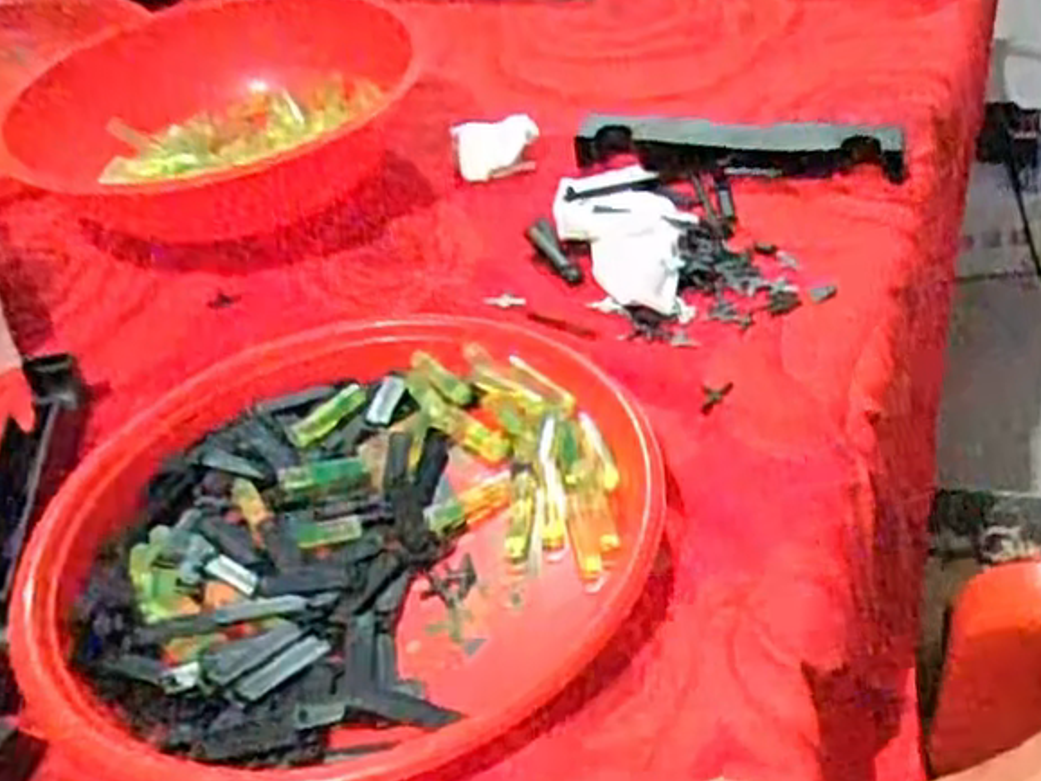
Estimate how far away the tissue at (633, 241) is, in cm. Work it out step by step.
Endpoints: (625, 167), (624, 309)
Actual span ≈ 7.9 cm
Apparent span = √((625 − 624)² + (309 − 167)²) = 142 px
Focal length ≈ 1180 px
Distance from the camera = focal length × actual span ÷ apparent span = 1180 × 7.9 ÷ 142 = 65.6 cm
